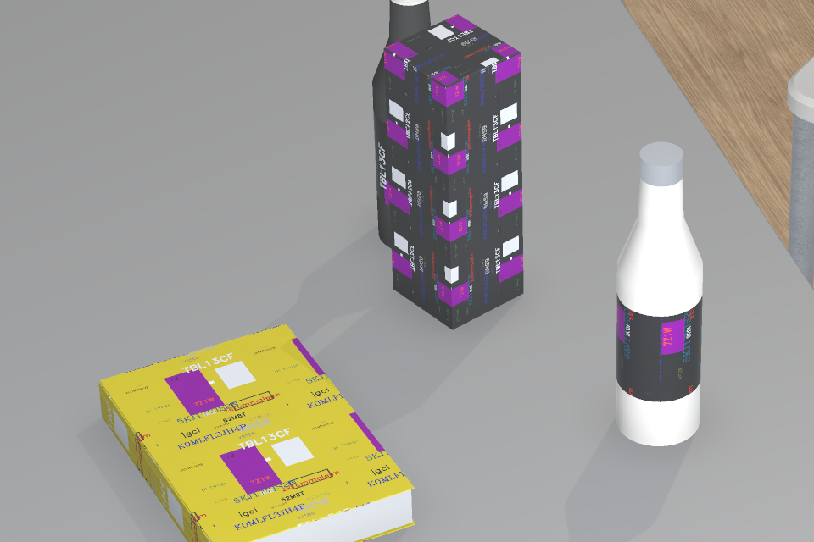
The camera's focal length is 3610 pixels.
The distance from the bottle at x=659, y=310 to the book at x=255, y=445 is 0.30 m.
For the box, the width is 0.10 m.
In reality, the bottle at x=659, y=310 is 0.06 m wide.
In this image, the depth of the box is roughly 2.62 m.
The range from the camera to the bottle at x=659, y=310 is 2.51 m.
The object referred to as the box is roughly 0.23 m long.
